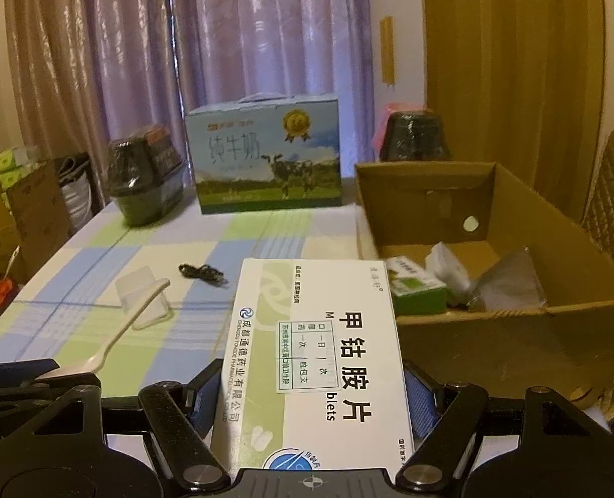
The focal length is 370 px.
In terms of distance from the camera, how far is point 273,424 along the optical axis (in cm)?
10.8

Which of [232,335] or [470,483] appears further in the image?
[232,335]

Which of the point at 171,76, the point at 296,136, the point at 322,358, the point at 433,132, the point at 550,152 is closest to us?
the point at 322,358

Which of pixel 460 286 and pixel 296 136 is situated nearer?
pixel 460 286

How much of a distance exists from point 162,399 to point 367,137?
157.6cm

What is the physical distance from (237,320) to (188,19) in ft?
5.345

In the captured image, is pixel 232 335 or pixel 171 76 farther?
pixel 171 76

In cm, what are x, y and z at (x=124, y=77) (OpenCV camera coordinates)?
(-82.1, -78.7, 143.5)

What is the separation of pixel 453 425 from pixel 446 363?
0.556ft

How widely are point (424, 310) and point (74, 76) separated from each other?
1.833m

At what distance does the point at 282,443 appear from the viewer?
4.08 inches

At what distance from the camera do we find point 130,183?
0.634m

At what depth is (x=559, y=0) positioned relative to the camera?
58.5 centimetres

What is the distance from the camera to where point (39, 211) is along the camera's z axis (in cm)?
116.2

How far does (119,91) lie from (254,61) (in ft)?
2.079

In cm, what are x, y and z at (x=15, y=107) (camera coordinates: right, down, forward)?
(-156.0, -80.0, 146.9)

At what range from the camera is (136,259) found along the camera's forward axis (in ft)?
1.916

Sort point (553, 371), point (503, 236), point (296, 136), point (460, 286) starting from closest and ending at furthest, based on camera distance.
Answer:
point (553, 371)
point (460, 286)
point (503, 236)
point (296, 136)

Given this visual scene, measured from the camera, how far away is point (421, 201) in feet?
1.688

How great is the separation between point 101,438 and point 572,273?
1.294 ft

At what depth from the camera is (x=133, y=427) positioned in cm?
7.8

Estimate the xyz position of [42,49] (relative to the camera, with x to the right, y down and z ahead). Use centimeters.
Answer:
(-132.8, -103.9, 135.5)

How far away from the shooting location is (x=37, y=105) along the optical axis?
1512mm
